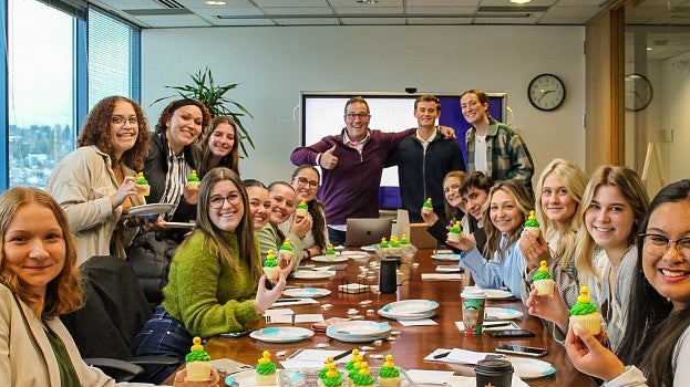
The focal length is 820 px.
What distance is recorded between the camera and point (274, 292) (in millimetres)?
2895

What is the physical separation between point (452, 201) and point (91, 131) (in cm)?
238

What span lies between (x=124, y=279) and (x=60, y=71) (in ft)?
15.2

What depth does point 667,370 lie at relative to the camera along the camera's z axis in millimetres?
1674

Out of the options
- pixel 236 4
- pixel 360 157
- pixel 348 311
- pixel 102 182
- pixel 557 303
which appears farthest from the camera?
pixel 236 4

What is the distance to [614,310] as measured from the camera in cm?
260

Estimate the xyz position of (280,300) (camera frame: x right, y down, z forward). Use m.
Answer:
(-0.28, 0.47, 3.57)

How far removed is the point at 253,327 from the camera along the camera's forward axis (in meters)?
2.93

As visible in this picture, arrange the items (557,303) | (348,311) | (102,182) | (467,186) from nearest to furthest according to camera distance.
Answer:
(557,303)
(348,311)
(102,182)
(467,186)

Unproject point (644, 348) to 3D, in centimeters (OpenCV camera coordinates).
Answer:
(70, 36, 188)

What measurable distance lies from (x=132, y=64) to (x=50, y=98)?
6.71 feet

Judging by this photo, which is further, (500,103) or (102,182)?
(500,103)

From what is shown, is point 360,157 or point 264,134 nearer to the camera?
point 360,157

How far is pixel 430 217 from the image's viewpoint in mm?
5432

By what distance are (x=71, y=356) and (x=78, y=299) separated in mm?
146

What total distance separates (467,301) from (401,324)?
0.34 metres

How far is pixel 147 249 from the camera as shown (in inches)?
179

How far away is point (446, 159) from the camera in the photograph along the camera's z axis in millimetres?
6519

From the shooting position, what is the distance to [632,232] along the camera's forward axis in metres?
2.71

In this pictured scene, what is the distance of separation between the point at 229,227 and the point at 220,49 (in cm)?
612

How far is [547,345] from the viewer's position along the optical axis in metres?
2.62

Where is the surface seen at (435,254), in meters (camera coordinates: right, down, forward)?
(0.60, 0.40, 5.35)
